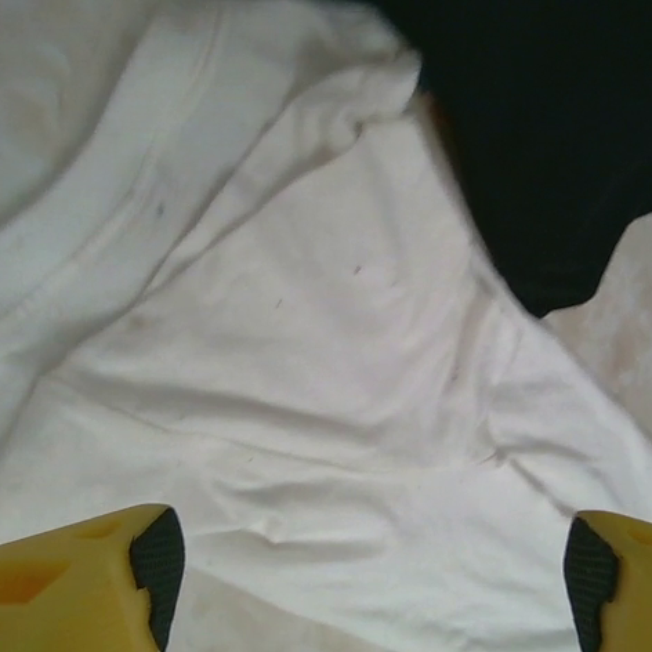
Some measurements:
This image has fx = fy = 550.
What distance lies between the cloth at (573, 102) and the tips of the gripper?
296mm.
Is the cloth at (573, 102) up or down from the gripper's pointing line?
Up.
